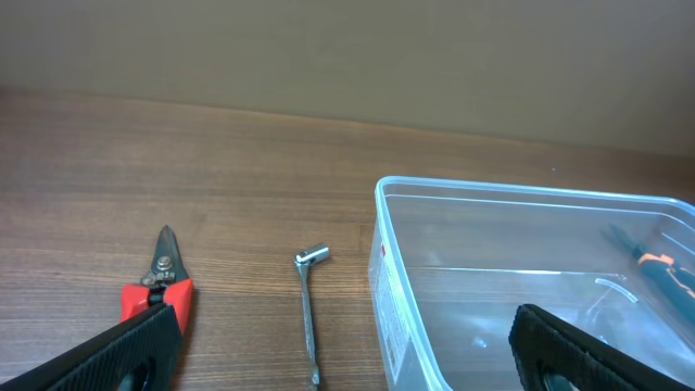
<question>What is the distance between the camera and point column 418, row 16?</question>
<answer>Estimated at 530 mm.</answer>
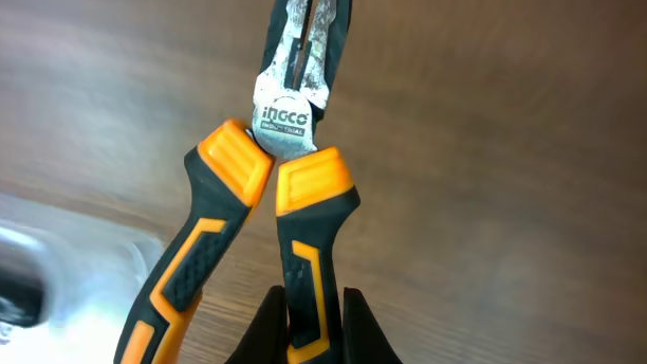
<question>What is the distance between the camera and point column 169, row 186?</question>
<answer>Estimated at 211 mm.</answer>
